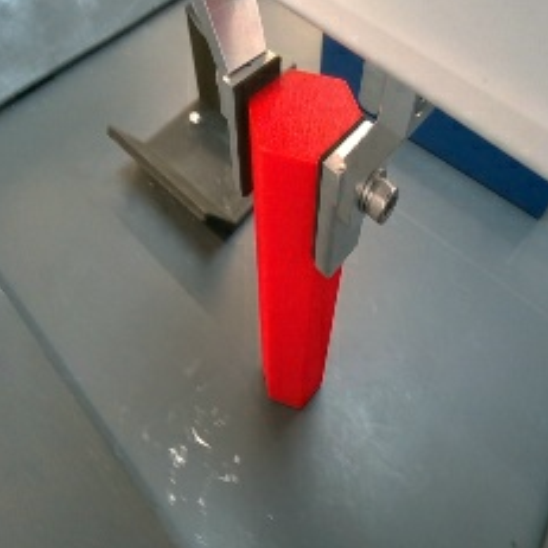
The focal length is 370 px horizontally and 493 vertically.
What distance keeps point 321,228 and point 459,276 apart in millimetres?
197

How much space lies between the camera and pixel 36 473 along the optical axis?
0.607 ft

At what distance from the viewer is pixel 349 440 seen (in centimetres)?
22.7

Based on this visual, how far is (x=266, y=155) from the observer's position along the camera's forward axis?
12.1 cm

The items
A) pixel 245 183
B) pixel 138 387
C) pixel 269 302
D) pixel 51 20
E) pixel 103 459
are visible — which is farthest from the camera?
pixel 51 20

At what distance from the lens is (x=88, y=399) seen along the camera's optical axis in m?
0.243

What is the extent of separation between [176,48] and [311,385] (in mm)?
353

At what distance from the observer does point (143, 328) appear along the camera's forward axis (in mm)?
266

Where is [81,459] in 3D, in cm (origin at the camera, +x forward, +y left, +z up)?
(20.3, 10.7, -7.7)

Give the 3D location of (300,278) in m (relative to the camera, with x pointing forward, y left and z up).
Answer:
(0.153, -0.011, -0.002)

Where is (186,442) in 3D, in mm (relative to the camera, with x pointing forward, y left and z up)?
(229, 55, -79)

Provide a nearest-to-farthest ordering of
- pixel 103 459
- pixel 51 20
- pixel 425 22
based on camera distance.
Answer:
pixel 425 22
pixel 103 459
pixel 51 20

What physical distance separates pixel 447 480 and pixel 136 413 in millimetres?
194

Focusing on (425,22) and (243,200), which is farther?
(243,200)

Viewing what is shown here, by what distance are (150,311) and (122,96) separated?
0.708ft

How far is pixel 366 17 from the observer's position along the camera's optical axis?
8.1 centimetres

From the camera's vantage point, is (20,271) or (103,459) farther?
(20,271)

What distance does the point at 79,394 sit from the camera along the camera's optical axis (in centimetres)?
24.5

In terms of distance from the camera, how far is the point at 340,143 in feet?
0.402

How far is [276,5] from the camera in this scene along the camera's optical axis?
474 millimetres

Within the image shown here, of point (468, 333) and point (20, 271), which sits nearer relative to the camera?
point (468, 333)

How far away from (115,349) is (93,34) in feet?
1.043

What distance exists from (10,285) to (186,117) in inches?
7.36
